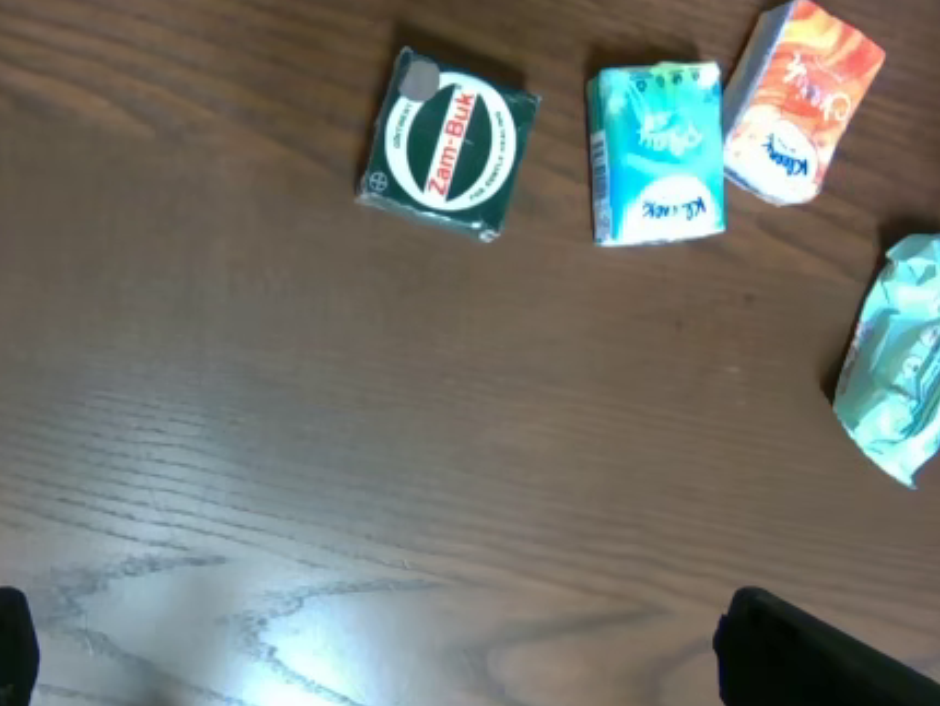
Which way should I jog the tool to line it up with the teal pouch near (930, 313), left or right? right
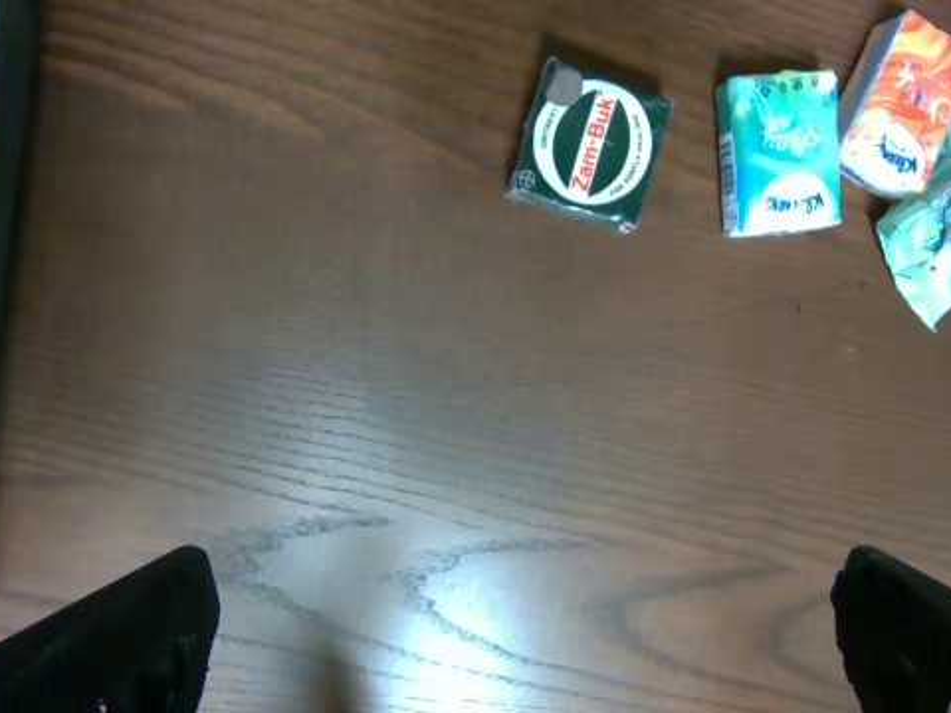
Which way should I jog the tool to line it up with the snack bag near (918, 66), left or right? right
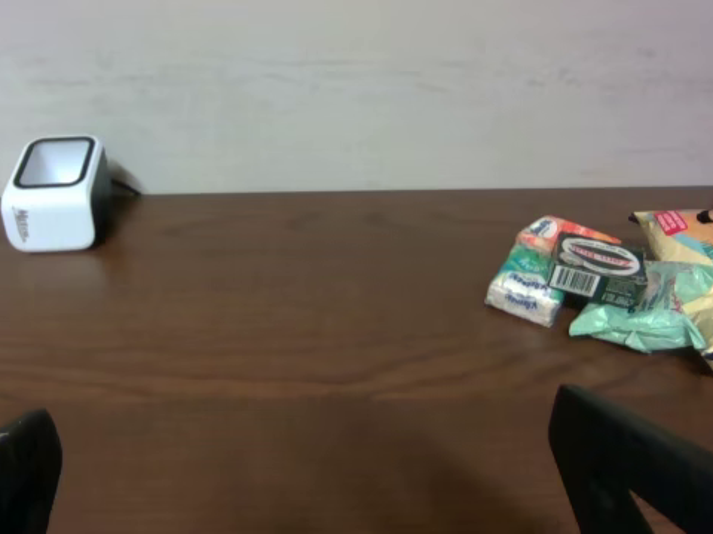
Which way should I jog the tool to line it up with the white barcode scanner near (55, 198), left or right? left
